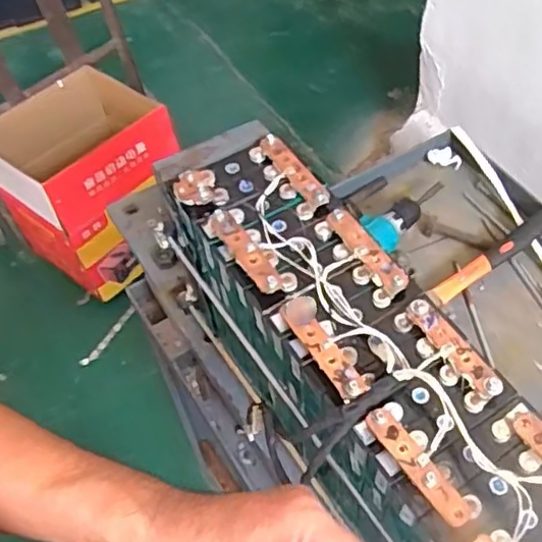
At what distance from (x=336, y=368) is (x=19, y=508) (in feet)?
0.856

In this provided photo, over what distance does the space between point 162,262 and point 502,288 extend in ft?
1.582

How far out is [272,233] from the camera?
0.632m

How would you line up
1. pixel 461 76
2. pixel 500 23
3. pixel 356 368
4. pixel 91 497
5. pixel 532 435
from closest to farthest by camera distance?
pixel 91 497
pixel 532 435
pixel 356 368
pixel 500 23
pixel 461 76

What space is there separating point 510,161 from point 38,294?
52.96 inches

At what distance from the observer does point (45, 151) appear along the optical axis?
180.1 cm

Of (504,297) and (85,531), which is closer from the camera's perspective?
(85,531)

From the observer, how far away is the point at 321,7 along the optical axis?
8.978ft

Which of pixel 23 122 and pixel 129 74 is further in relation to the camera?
pixel 129 74

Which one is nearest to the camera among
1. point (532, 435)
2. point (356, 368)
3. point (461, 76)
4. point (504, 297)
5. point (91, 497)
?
point (91, 497)

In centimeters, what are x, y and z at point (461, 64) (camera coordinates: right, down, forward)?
(51.2, -55.4, 174.2)

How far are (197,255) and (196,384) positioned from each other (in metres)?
0.237

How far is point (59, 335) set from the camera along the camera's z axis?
5.934ft

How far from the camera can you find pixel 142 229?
0.902 m

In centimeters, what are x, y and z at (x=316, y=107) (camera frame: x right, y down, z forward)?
(18.2, -63.6, 258.6)

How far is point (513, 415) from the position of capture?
1.623 ft

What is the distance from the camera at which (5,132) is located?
1726mm

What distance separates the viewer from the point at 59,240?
1618mm

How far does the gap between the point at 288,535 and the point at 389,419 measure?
17.6 centimetres

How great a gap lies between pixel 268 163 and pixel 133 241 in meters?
0.268

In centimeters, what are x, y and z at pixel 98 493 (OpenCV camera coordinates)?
(-9.3, 12.1, 36.1)

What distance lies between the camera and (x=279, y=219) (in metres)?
0.650

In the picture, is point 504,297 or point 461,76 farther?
point 461,76
